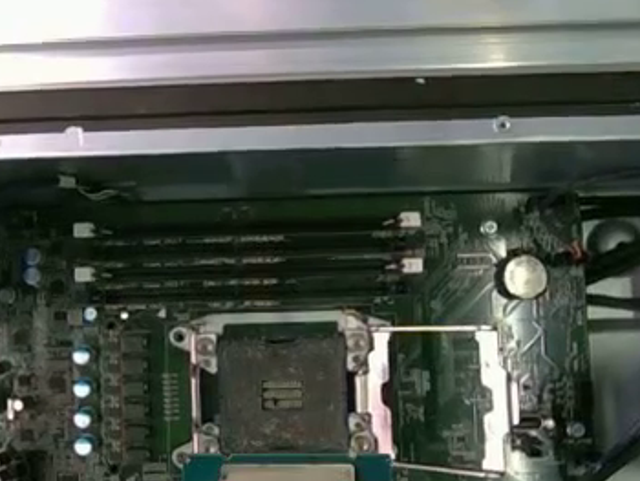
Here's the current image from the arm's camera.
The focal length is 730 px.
Check: the cpu cover near [450, 397] nearer than 59 centimetres to camera? (Y/N)
Y
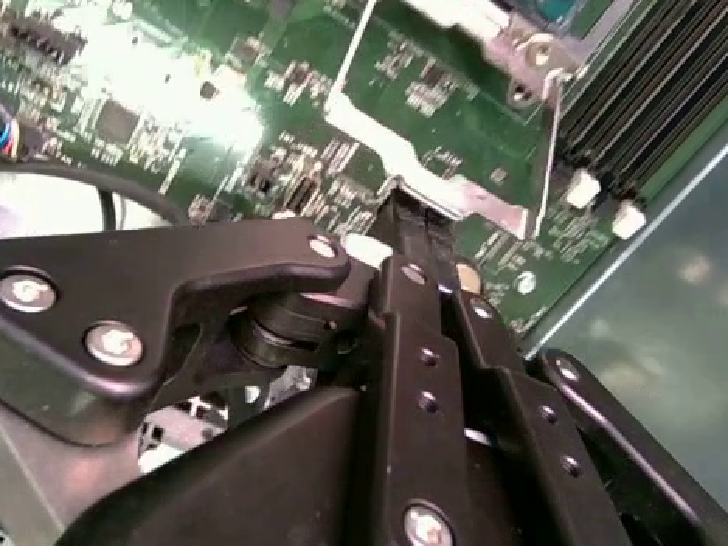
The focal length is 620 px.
Check: point [721, 433] nearer than 8 centimetres to camera? (Y/N)
N
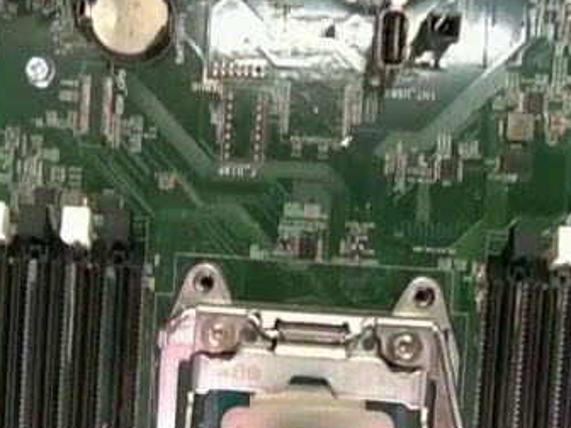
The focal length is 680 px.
Check: point [75, 112] nearer than 30 centimetres to camera? (Y/N)
Y
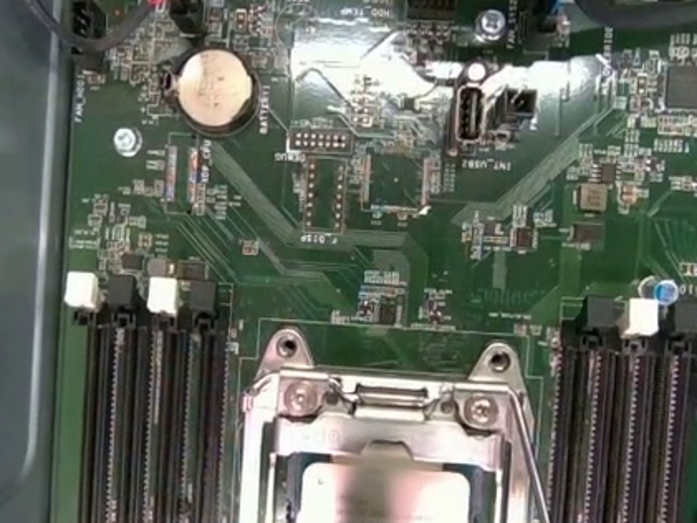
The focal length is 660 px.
Check: the silver windowed cpu cover near [384, 416] nearer than 30 centimetres to camera? (Y/N)
Y
